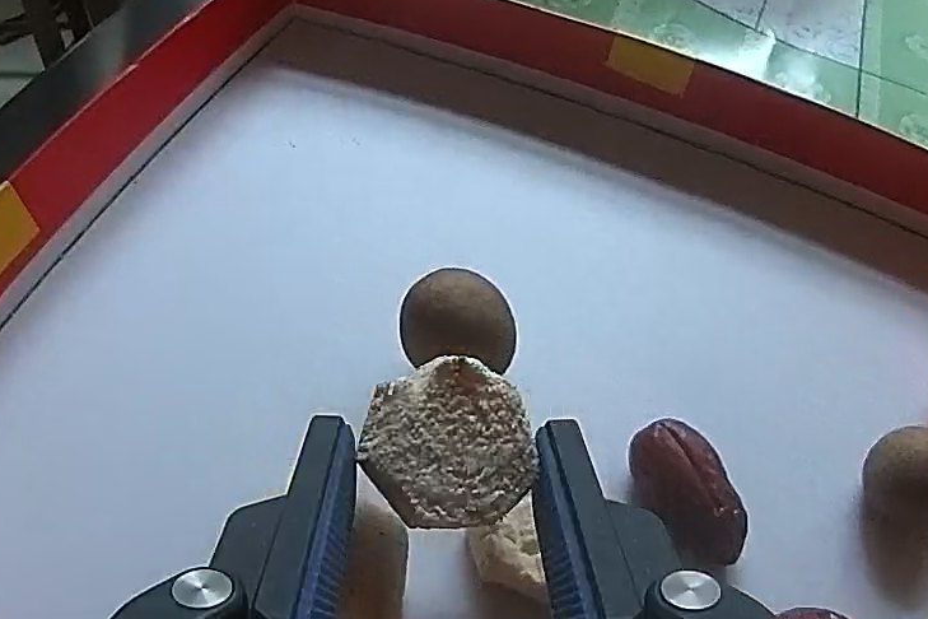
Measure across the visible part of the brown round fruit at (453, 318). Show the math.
Physical size ≈ 2.3 cm
Edges: (400, 313), (516, 324)
Apparent size = √((516 − 400)² + (324 − 313)²) = 117 px
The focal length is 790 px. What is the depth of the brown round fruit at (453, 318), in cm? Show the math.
Distance from the camera = focal length × physical size / apparent size = 790 × 2.3 / 117 = 15.5 cm
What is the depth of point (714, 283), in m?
0.192
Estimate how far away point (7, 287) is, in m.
0.179
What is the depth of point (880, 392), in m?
0.172
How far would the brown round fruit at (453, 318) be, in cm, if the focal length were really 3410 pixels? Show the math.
Distance from the camera = focal length × physical size / apparent size = 3410 × 2.3 / 117 = 67.0 cm
